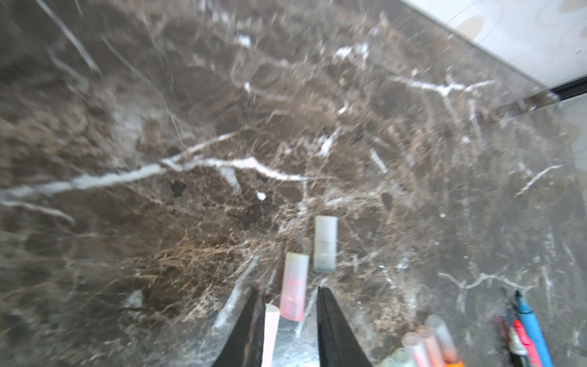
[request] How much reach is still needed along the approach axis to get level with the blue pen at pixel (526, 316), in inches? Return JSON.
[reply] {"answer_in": 3.7}
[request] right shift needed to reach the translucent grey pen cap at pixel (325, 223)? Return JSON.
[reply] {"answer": true}
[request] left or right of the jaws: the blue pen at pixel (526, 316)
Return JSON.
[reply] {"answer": "right"}
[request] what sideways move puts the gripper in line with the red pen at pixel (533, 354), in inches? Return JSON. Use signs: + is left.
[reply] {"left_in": -11.3}
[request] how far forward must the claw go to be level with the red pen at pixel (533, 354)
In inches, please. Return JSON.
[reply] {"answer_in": 2.7}
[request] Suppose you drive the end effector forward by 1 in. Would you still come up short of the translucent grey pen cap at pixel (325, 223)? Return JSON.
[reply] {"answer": true}
